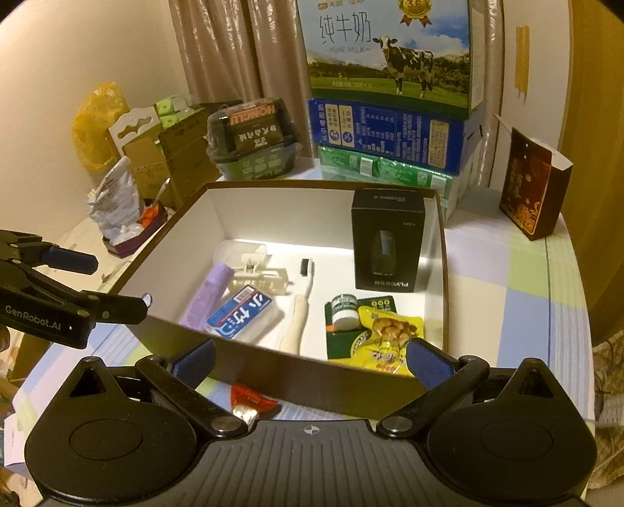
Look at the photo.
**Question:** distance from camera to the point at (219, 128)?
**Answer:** About 52.3 centimetres

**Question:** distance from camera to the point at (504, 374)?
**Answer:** About 7.6 centimetres

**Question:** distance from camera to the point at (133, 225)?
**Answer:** About 102.6 centimetres

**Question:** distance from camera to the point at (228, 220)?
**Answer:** About 46.5 centimetres

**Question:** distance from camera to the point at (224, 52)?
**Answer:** About 131.5 centimetres

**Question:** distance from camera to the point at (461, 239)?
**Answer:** About 42.6 centimetres

